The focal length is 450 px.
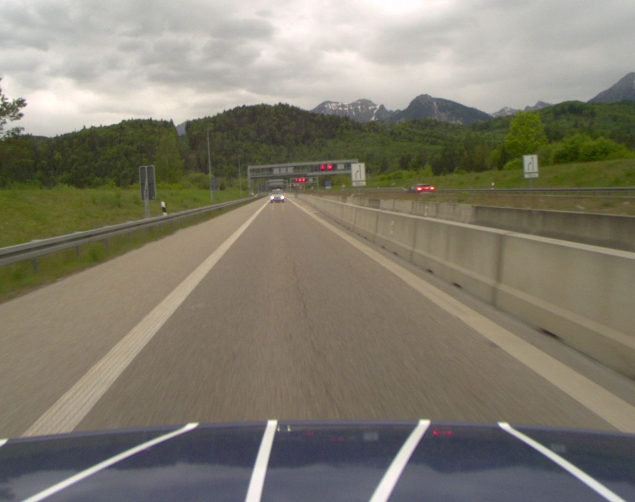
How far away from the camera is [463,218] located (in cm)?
1647

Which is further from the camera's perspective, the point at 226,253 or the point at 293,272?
the point at 226,253

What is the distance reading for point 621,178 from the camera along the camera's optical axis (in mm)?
34903

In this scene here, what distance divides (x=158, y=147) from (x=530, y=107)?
56618 mm

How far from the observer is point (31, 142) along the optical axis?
2560 cm

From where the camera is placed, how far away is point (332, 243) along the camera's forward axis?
13.9m

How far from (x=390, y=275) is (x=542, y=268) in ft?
13.1

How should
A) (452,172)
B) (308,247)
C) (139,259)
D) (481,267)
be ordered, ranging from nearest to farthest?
(481,267) < (139,259) < (308,247) < (452,172)

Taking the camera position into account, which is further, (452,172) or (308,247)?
(452,172)

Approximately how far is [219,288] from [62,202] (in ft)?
64.7

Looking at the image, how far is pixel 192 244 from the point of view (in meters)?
14.5

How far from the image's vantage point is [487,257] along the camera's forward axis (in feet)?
20.1

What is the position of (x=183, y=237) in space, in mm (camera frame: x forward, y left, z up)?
(16992, 5244, 564)

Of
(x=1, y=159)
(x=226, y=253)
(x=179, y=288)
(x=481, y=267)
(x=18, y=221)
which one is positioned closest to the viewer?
(x=481, y=267)

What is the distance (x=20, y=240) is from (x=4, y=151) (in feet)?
45.4

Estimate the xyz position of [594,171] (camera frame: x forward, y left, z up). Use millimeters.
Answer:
(40567, -23340, 7064)

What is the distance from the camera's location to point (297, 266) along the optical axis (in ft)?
32.3

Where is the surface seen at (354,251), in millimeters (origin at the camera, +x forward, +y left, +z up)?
(12062, -896, 52)

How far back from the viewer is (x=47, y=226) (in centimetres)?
1749

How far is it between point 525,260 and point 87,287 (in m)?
7.17

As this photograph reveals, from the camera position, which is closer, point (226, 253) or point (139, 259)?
point (139, 259)

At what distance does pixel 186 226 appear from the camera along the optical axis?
21498 mm

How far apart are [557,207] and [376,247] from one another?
477 cm
